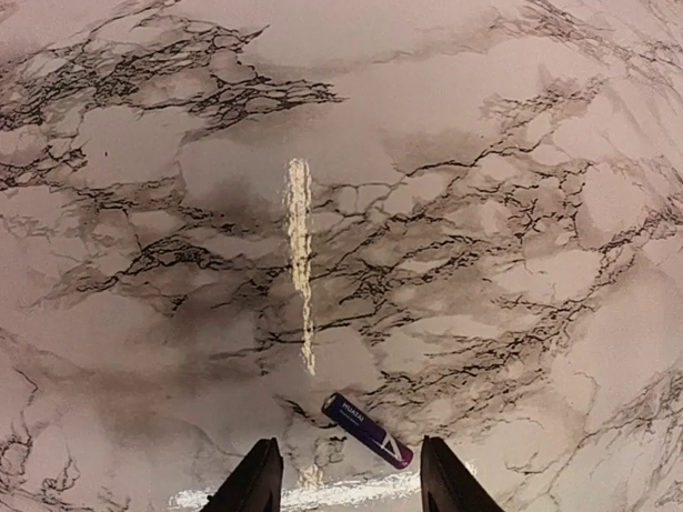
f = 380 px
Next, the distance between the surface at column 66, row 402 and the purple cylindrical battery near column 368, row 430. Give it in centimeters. 13.1 centimeters.
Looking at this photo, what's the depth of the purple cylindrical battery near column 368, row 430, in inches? 5.3 inches.
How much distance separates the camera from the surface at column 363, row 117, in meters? 0.164 meters.
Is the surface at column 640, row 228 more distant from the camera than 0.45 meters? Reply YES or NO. NO.
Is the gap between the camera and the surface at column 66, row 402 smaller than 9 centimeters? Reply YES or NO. NO.
